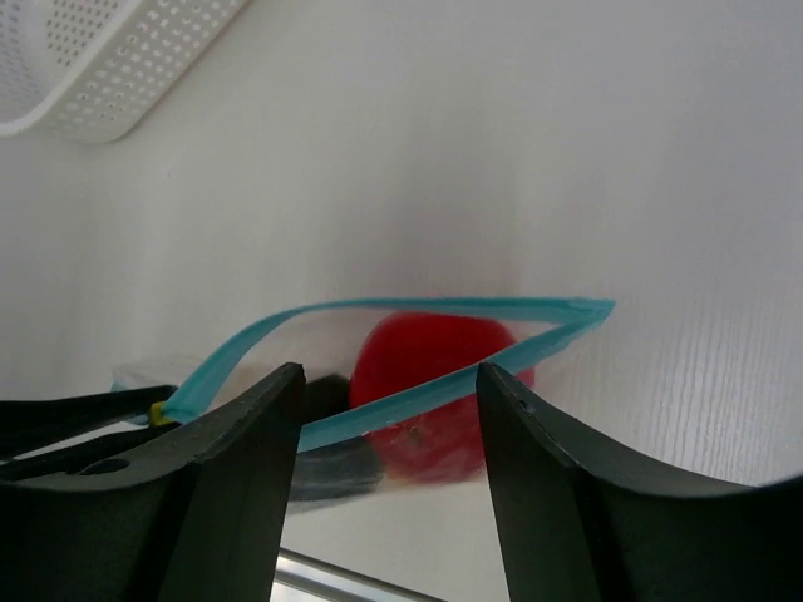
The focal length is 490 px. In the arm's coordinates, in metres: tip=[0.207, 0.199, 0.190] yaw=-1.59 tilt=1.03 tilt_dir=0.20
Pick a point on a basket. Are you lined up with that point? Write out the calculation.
Basket: pixel (101, 63)
Where the gripper would land if it went straight down: (486, 368)
Error right in the picture ≈ -0.254 m
Error up in the picture ≈ 0.213 m
Picture right, in the arm's axes = (cos(yaw), sin(yaw)) = (cos(-1.59), sin(-1.59)) = (-0.019, -1.000)
Picture up, in the arm's axes = (-sin(yaw), cos(yaw)) = (1.000, -0.019)
Move = error right × picture right + error up × picture up = -0.254 × (-0.019, -1.000) + 0.213 × (1.000, -0.019) = (0.218, 0.250) m
New position = tip + move = (0.207, 0.199) + (0.218, 0.250) = (0.425, 0.449) m
Length of the move = √(0.218² + 0.250²) = 0.332 m
Lined up (within 0.02 m)? 0.332 ≥ 0.02, so no
